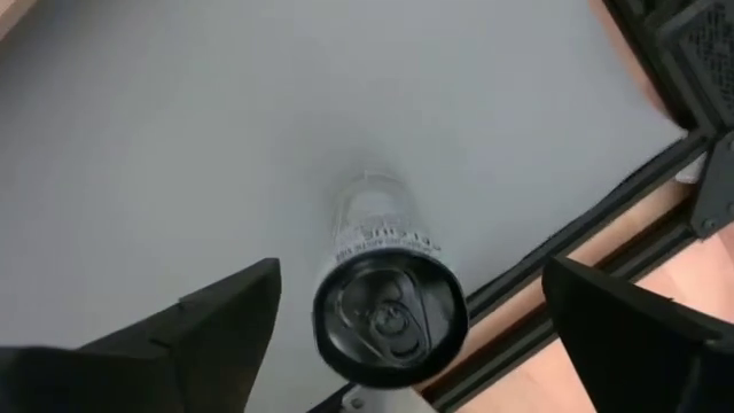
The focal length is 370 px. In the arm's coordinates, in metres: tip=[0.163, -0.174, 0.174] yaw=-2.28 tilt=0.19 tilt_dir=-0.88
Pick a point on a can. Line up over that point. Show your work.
Can: at (391, 319)
Where the gripper would land: (398, 259)
Gap right in the image ≈ -0.002 m
Gap up in the image ≈ -0.020 m
Image right, in the arm's axes = (cos(yaw), sin(yaw)) = (cos(-2.28), sin(-2.28)) = (-0.651, -0.759)
Image up, in the arm's axes = (-sin(yaw), cos(yaw)) = (0.759, -0.651)
Move = gap right · image right + gap up · image up = -0.002 · (-0.651, -0.759) + (-0.020) · (0.759, -0.651) = (-0.014, 0.015) m
Goal = tip + move = (0.163, -0.174) + (-0.014, 0.015) = (0.149, -0.159) m
Distance to move = √((-0.014)² + 0.015²) = 0.021 m
Already lined up (within 0.02 m)? 0.021 ≥ 0.02, so no
